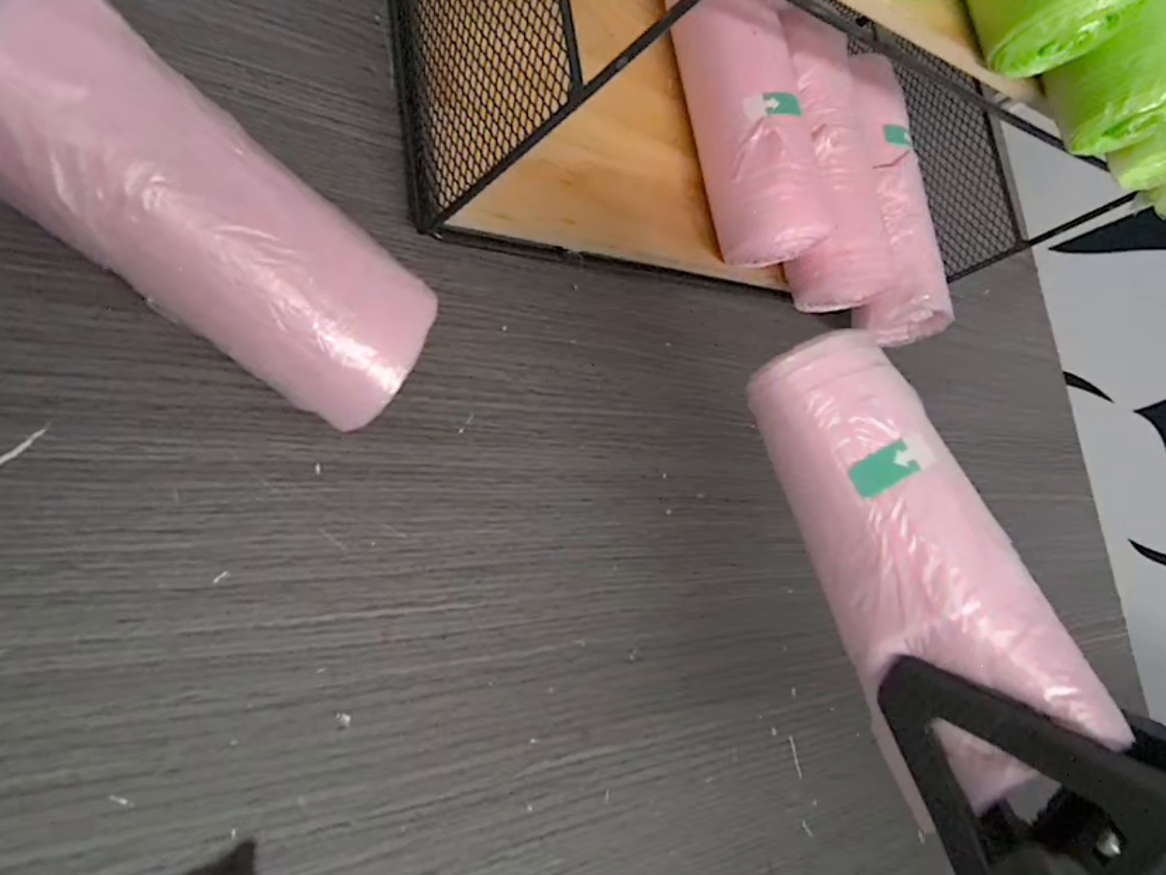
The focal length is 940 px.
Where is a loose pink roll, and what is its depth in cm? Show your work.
Location: (171, 186)
Endpoints: (116, 274), (236, 123)
Apparent size = √((236 - 116)² + (274 - 123)²) = 193 px
True size ≈ 4.9 cm
Depth = focal length × true size / apparent size = 940 × 4.9 / 193 = 23.9 cm
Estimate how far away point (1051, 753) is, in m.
0.239
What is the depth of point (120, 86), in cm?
23.7
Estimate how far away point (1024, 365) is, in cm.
68.5
